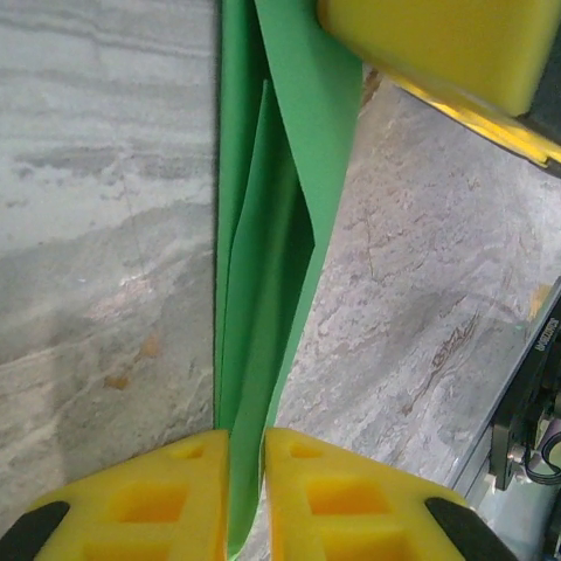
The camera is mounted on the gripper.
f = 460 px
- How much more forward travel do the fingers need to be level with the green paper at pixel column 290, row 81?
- The green paper at pixel column 290, row 81 is 2.4cm ahead.
